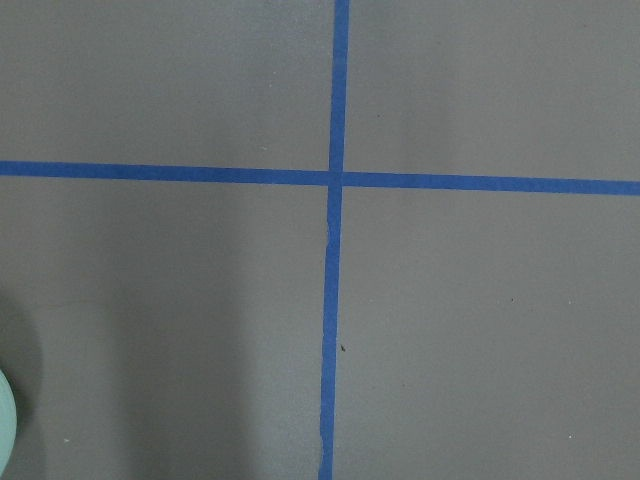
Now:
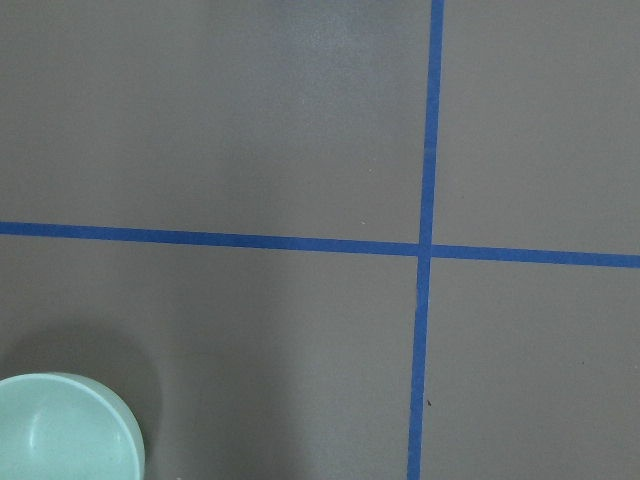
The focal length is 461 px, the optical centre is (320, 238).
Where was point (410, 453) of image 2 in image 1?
[323, 403]
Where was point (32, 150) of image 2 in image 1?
out of view
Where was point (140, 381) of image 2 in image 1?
[13, 336]
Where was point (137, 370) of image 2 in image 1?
[9, 323]
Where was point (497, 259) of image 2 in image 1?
[417, 187]
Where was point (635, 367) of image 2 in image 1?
[568, 302]
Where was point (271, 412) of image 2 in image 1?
[166, 365]
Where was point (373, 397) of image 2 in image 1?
[281, 344]
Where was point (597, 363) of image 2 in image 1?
[527, 299]
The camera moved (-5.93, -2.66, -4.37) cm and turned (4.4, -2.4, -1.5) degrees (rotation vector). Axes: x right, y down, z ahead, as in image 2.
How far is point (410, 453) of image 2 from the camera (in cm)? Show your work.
Match in image 1: (323, 403)
Lens distortion: small
Without the rotation = (323, 403) rotated by (-4.4, 2.4, 1.5) degrees = (338, 445)
Disparity in x = 338 - 410 = -72 px
Pixels from centre = 338 - 320 = 18 px
Depth = (focal length * move right - pixels from centre * move ahead) / disparity = (461 * (-5.93) - 18 * (-4.37)) / (-72) = (-2733.73 - (-78.66)) / (-72) = -2655.07 / (-72) = 36.9 cm
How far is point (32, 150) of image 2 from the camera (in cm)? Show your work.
Match in image 1: out of view, so can't triangulate
Estimated depth ≈ 36.9 cm
